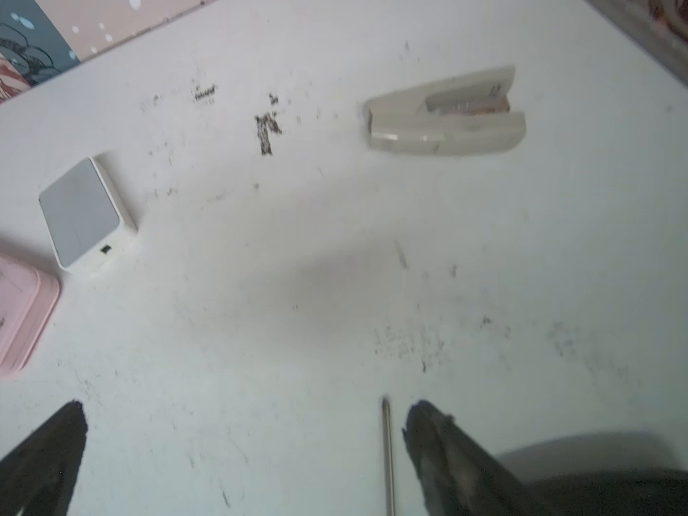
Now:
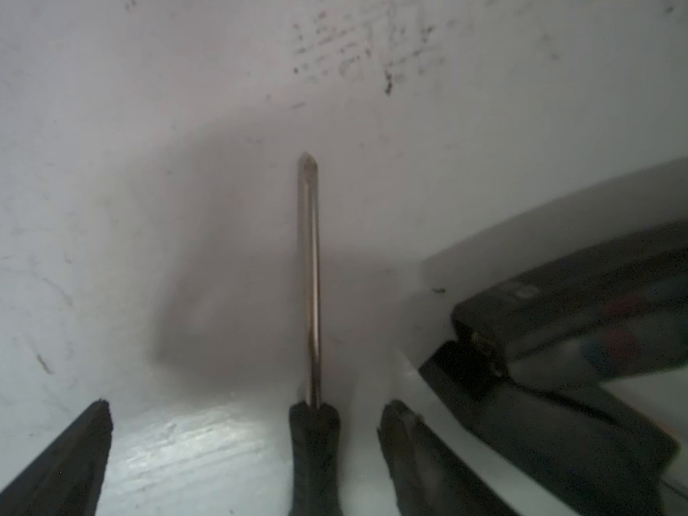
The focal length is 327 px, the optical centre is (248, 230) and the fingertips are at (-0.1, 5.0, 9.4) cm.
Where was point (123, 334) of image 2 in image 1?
[275, 488]
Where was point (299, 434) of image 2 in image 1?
out of view
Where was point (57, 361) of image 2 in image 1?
[234, 499]
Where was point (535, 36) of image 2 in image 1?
[496, 355]
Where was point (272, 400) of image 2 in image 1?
out of view
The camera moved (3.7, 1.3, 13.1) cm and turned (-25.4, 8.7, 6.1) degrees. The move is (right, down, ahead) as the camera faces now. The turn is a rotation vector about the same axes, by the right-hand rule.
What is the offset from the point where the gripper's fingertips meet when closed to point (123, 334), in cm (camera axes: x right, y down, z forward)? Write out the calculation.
In image 1: (275, 488)
Lens distortion: small
Without the rotation = (275, 488) rotated by (25.4, -8.7, -6.1) degrees = (239, 303)
Shift in x = 239 - 123 = 116 px
Pixels from centre = 239 - 248 = -9 px
Depth = (focal length * move right - pixels from centre * move ahead) / shift = (327 * 3.7 - (-9) * 13.1) / 116 = (1209.9 - (-117.9)) / 116 = 1327.8 / 116 = 11.4 cm
Right of the camera: about -4.4 cm
Down from the camera: about 3.4 cm
From the fingertips = (right, down, depth) - fingertips = (-4.4, 3.4, 11.4) - (-0.1, 5.0, 9.4) = (-4.3, -1.6, 2.0) cm
Between the fingers? no
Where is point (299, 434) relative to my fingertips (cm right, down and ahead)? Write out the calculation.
In image 1: out of view, so can't triangulate
Estimated depth: about 9.9 cm
Right of the camera: about 1.5 cm
Down from the camera: about 5.8 cm
From the fingertips = (right, down, depth) - fingertips = (1.5, 5.8, 9.9) - (-0.1, 5.0, 9.4) = (1.6, 0.8, 0.5) cm
Between the fingers? yes
